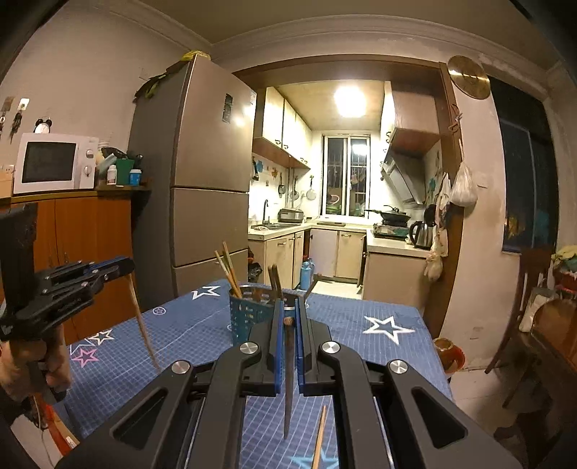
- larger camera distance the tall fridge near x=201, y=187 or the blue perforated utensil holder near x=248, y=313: The tall fridge.
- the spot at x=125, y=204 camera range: 82 centimeters.
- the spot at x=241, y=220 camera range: 129 centimeters.
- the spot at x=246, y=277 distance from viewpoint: 140 centimeters.
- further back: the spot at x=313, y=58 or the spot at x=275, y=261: The spot at x=275, y=261.
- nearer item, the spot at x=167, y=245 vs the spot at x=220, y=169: The spot at x=167, y=245.
